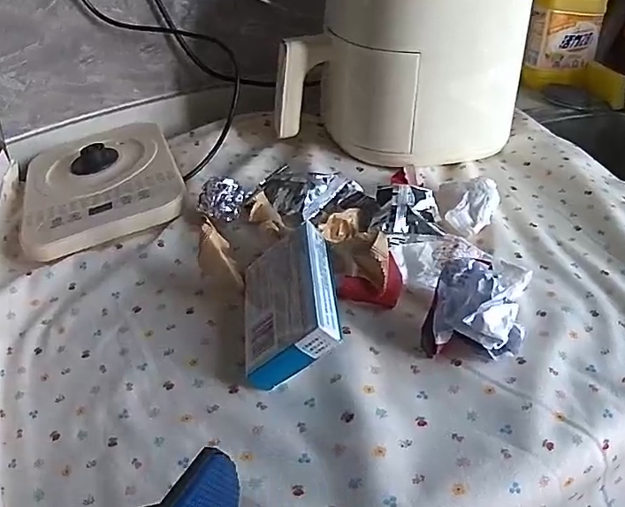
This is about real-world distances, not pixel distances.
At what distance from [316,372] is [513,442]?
0.13 metres

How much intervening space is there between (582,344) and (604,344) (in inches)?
0.72

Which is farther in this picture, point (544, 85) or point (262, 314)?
point (544, 85)

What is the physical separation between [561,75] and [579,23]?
0.10 m

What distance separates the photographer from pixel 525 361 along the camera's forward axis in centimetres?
35.0

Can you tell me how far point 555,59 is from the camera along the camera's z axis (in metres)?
0.78

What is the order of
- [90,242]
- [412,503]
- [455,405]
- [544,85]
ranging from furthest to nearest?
1. [544,85]
2. [90,242]
3. [455,405]
4. [412,503]

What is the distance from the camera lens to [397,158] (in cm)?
56.0

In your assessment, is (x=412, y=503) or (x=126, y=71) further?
(x=126, y=71)

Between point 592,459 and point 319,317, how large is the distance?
197 millimetres

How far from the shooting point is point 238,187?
489 mm

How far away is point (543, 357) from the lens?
352mm

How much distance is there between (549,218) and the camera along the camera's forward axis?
0.50m

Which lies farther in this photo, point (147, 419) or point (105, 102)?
point (105, 102)

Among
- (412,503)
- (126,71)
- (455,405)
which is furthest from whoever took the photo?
(126,71)

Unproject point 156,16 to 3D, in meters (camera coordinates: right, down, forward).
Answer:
(-0.205, -0.286, 0.605)

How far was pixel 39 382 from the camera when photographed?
360 mm

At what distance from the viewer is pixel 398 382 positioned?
1.131 ft

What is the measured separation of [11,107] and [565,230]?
0.65 meters

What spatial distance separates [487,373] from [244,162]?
0.36m

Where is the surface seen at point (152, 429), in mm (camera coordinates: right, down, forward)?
(-107, 108, 326)

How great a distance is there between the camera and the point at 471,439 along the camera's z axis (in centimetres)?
30.5

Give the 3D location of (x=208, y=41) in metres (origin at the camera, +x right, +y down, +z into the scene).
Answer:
(-0.143, -0.266, 0.648)
